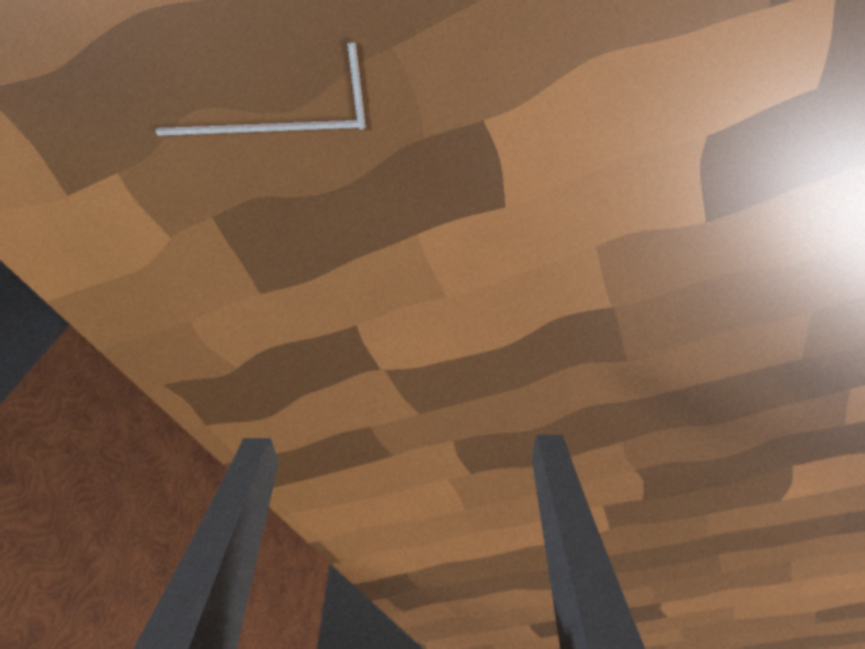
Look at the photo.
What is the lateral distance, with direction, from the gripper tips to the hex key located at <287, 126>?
0.049 meters to the left.
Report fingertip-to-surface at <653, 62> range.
0.166 meters.
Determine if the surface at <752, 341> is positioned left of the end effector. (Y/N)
N.
